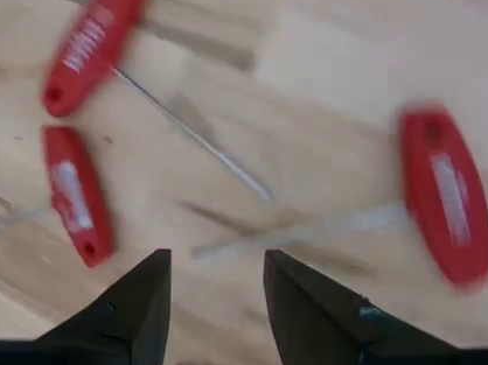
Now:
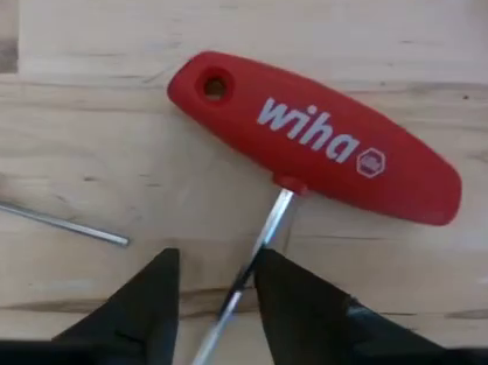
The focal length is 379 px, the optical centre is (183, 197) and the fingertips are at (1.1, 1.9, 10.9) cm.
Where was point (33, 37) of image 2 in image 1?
[274, 58]
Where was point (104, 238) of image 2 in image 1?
[255, 189]
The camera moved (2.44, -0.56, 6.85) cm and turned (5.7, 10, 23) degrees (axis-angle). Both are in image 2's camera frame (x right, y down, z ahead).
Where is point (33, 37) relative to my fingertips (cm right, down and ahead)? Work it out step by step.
Match in image 1: (274, 58)
Lens distortion: small
Without the rotation = (274, 58) rotated by (-5.7, -10, -23) degrees = (155, 90)
Disparity in x = 155 − 33 = 122 px
Pixels from centre = 155 − 183 = -28 px
Depth = (focal length × move right − pixels from centre × move ahead) ÷ disparity = (379 × 2.44 − (-28) × 6.85) ÷ 122 = (924.76 − (-191.8)) ÷ 122 = 1116.56 ÷ 122 = 9.2 cm
Right of the camera = (x − centre x) × depth ÷ focal length = (33 − 183) × 9.2 ÷ 379 = -3.6 cm
Down from the camera = (y − centre y) × depth ÷ focal length = (37 − 197) × 9.2 ÷ 379 = -3.9 cm
From the fingertips = (right, down, depth) − fingertips = (-3.6, -3.9, 9.2) − (1.1, 1.9, 10.9) = (-4.7, -5.8, -1.7) cm
Between the fingers? no
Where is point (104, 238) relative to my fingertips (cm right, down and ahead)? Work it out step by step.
Match in image 1: (255, 189)
Lens distortion: small
Without the rotation = (255, 189) rotated by (-5.7, -10, -23) degrees = (188, 212)
Disparity in x = 188 − 104 = 84 px
Pixels from centre = 188 − 183 = 5 px
Depth = (focal length × move right − pixels from centre × move ahead) ÷ disparity = (379 × 2.44 − 5 × 6.85) ÷ 84 = (924.76 − 34.25) ÷ 84 = 890.51 ÷ 84 = 10.6 cm
Right of the camera = (x − centre x) × depth ÷ focal length = (104 − 183) × 10.6 ÷ 379 = -2.2 cm
Down from the camera = (y − centre y) × depth ÷ focal length = (238 − 197) × 10.6 ÷ 379 = 1.1 cm
From the fingertips = (right, down, depth) − fingertips = (-2.2, 1.1, 10.6) − (1.1, 1.9, 10.9) = (-3.3, -0.8, -0.3) cm
Between the fingers? maybe
